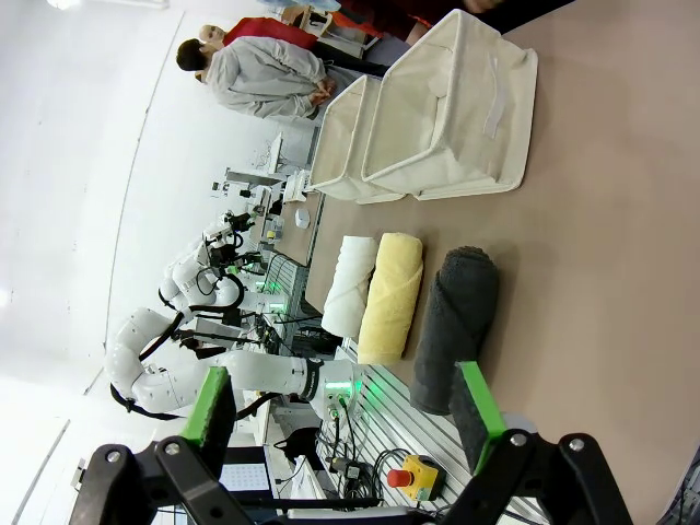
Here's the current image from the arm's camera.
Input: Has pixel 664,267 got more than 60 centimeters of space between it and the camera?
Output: No
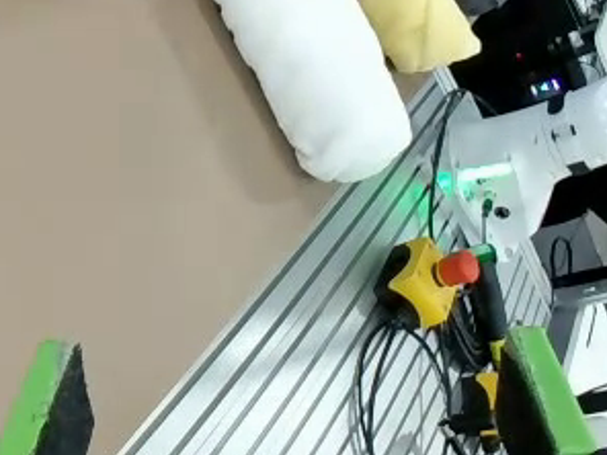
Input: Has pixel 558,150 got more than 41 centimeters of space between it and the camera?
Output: Yes
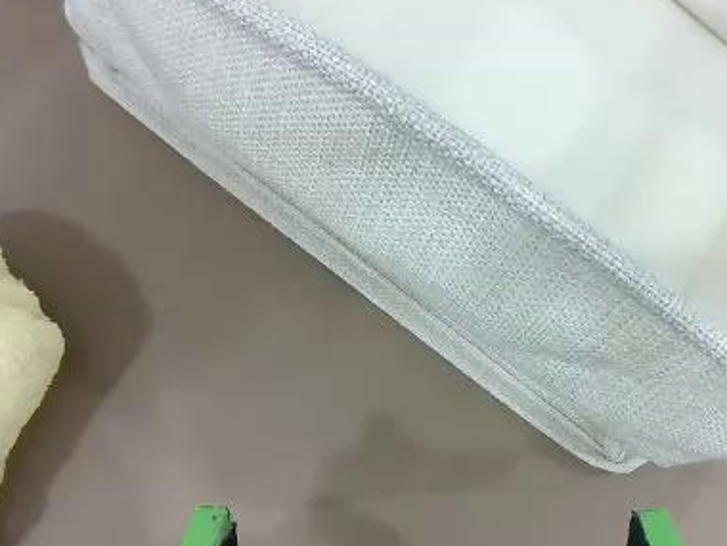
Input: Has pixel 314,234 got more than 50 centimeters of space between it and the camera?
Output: No
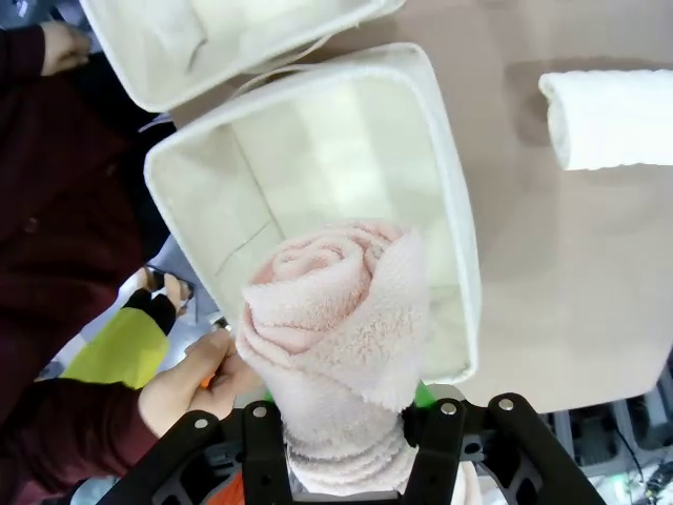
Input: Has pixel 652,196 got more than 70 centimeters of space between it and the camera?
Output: No
